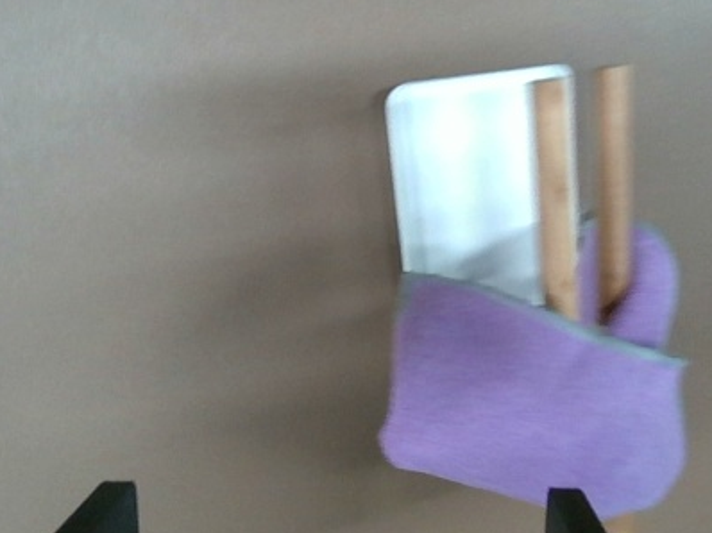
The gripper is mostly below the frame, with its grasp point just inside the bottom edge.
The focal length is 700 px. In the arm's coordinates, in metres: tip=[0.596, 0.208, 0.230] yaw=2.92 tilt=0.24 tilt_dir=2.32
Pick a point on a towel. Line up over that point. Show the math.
Towel: pixel (537, 403)
Where the gripper would land: (284, 285)
Error right in the picture ≈ 0.093 m
Error up in the picture ≈ -0.021 m
Picture right, in the arm's axes = (cos(yaw), sin(yaw)) = (cos(2.92), sin(2.92)) = (-0.976, 0.220)
Picture up, in the arm's axes = (-sin(yaw), cos(yaw)) = (-0.220, -0.976)
Move = error right · picture right + error up · picture up = 0.093 · (-0.976, 0.220) + (-0.021) · (-0.220, -0.976) = (-0.086, 0.041) m
Target = tip + move = (0.596, 0.208) + (-0.086, 0.041) = (0.510, 0.249) m
Distance to move = √((-0.086)² + 0.041²) = 0.095 m
Lined up before moving (within 0.02 m)? 0.095 ≥ 0.02, so no
